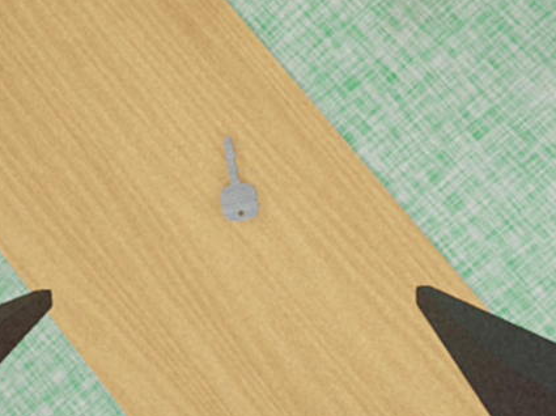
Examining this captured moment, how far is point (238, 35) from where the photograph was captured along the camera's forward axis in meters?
0.274

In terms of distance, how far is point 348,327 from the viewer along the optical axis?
0.279m

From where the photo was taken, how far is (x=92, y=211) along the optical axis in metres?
0.288

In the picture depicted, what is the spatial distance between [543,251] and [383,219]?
9.7 centimetres

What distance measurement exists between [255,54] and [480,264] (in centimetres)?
19.3

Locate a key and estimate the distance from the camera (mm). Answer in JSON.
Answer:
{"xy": [237, 191], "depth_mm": 276}

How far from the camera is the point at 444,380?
0.906 feet

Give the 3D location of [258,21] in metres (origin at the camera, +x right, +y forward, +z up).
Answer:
(-0.013, 0.275, 0.120)

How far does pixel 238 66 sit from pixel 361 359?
20.3cm

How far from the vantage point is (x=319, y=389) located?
0.283 meters

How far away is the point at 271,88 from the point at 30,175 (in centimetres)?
17.5

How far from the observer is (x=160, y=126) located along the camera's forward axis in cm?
28.1

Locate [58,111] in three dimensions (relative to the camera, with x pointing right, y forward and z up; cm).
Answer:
(-14.9, 28.6, 6.5)

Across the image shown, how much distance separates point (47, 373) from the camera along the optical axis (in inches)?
11.83

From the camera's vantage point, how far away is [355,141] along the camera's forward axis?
275 millimetres
